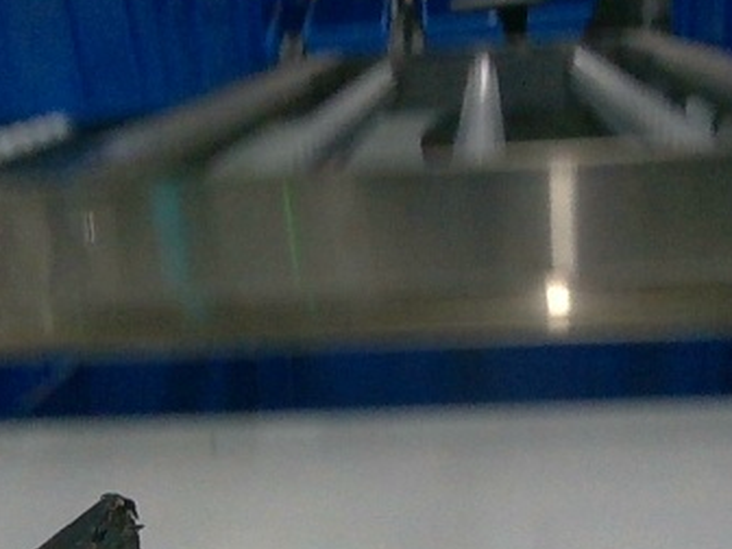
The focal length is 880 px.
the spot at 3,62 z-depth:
95.2 cm
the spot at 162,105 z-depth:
97.7 cm
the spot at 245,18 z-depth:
114.5 cm
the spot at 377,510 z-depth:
46.0 cm
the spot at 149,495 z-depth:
49.6 cm
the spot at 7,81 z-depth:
95.7 cm
